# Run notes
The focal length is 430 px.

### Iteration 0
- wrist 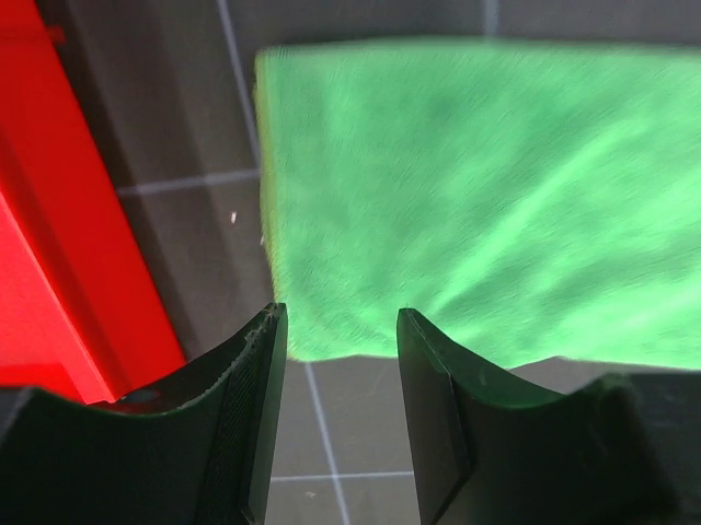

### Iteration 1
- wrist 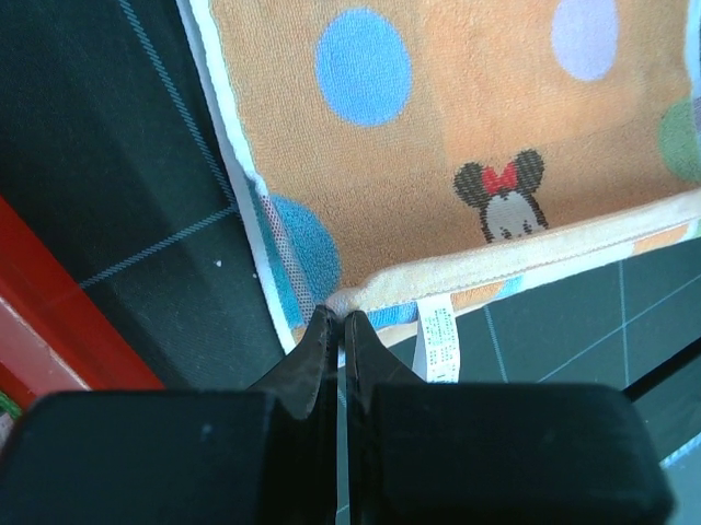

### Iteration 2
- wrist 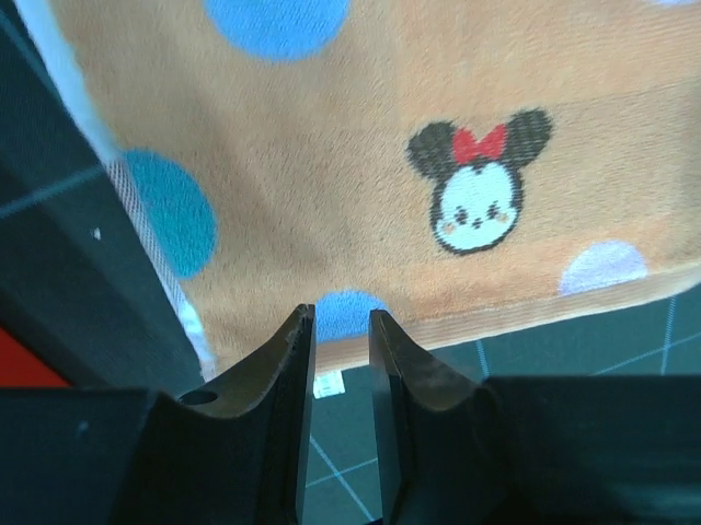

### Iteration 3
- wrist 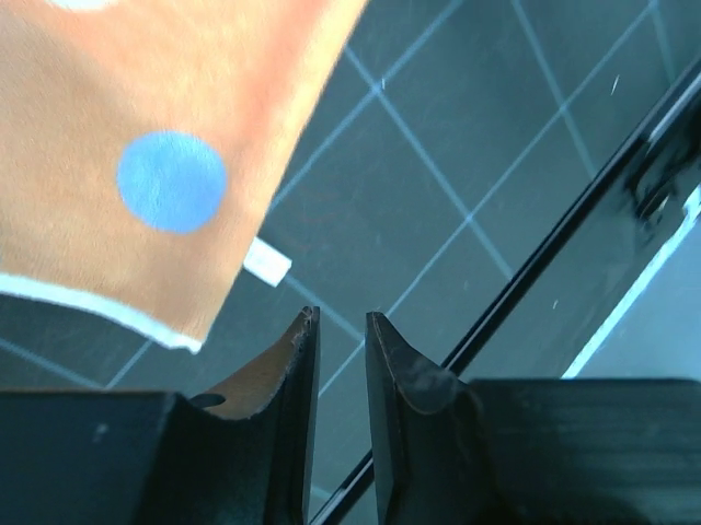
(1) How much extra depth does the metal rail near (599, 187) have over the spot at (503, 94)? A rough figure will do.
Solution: The depth of the metal rail near (599, 187) exceeds that of the spot at (503, 94) by 0.07m.
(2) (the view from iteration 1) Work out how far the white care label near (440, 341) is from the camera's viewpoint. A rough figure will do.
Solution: The camera's distance to the white care label near (440, 341) comes out to 0.16m.
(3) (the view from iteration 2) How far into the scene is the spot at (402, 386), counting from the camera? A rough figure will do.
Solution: The range from the camera to the spot at (402, 386) is 0.08m.
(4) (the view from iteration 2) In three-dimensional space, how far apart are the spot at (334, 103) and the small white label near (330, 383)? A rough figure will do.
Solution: In the real scene, the spot at (334, 103) and the small white label near (330, 383) are separated by 0.14m, point to point.
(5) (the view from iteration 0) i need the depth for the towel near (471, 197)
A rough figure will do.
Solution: As far as I can tell, the towel near (471, 197) is 0.19m from the camera.
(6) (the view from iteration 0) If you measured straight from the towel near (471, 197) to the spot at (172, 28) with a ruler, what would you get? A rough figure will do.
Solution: The estimated distance from the spot at (172, 28) to the towel near (471, 197) is 0.15m.
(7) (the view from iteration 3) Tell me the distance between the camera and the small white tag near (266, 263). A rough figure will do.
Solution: The camera depth at the small white tag near (266, 263) is 0.23m.
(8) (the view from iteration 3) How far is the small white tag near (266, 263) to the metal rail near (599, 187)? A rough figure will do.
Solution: The small white tag near (266, 263) and the metal rail near (599, 187) sit about 0.28m from each other.
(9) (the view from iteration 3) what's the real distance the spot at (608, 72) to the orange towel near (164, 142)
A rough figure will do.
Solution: The straight-line distance between the spot at (608, 72) and the orange towel near (164, 142) is 0.31m.
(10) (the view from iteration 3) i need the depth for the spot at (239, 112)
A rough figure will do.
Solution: The camera depth at the spot at (239, 112) is 0.19m.
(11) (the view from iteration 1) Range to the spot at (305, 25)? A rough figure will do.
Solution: In camera coordinates, the spot at (305, 25) has a depth of 0.17m.
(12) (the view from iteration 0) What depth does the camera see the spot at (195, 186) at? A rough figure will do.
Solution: The spot at (195, 186) has a depth from the camera of 0.21m.
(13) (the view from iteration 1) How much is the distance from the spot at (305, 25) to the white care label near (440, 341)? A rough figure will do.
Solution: The direct distance between the spot at (305, 25) and the white care label near (440, 341) works out to 0.14m.
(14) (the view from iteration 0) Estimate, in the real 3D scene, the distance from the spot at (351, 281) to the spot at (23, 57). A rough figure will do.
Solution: Taking depth into account, the spot at (351, 281) and the spot at (23, 57) are 0.16m apart.
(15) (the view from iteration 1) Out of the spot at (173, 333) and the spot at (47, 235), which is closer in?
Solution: Depth-wise, of the spot at (173, 333) and the spot at (47, 235), the nearer is the spot at (47, 235).
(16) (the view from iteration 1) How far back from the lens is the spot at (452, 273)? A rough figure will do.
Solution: The spot at (452, 273) has a depth from the camera of 0.17m.
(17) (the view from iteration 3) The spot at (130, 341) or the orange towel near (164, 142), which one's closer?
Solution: In the comparison between the orange towel near (164, 142) and the spot at (130, 341), the closer to the camera is the orange towel near (164, 142).
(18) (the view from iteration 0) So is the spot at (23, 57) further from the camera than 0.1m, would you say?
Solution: yes
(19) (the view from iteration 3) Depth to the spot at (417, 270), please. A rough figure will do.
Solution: The spot at (417, 270) appears at a camera distance of 0.29m.
